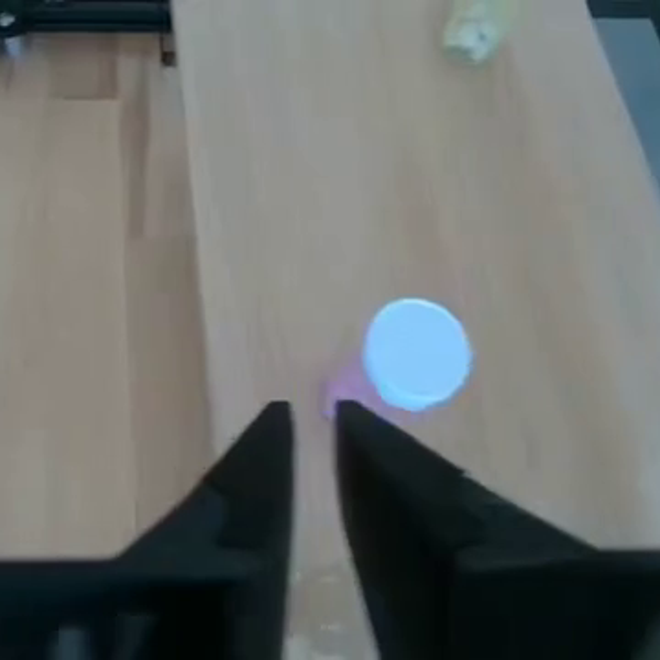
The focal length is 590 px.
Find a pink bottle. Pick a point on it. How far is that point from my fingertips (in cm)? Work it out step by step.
Where the fingertips would meet: at (320, 424), depth ~ 10.9 cm
Pink bottle: at (415, 352), depth ~ 14.7 cm
Forward = object depth - fingertip depth = 14.7 - 10.9 = 3.8 cm
Right of the fingertips ~ 2.7 cm
Down from the fingertips ~ -1.1 cm
Distance = sqrt(forward**2 + right**2 + down**2) = sqrt(3.8**2 + 2.7**2 + (-1.1)**2) = 4.8 cm
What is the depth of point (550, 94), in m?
0.259
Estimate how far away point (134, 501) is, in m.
0.323
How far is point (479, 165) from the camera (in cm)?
24.2
